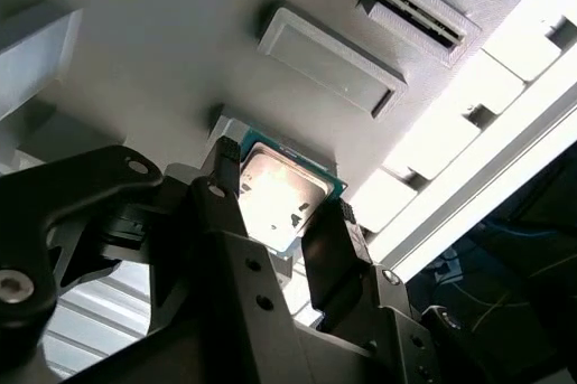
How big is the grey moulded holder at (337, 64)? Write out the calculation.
Physical size ≈ 5.8 cm
Opposite edges: (267, 24), (398, 100)
Size in the image = √((398 − 267)² + (100 − 24)²) = 151 px
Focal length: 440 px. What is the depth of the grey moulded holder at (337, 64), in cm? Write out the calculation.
Distance from the camera = focal length × physical size / size in the image = 440 × 5.8 / 151 = 16.9 cm
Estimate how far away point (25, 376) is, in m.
0.066
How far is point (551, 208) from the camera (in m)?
1.118
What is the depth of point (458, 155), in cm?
20.6
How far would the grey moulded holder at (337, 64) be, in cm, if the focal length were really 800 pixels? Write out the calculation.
Distance from the camera = focal length × physical size / size in the image = 800 × 5.8 / 151 = 30.7 cm
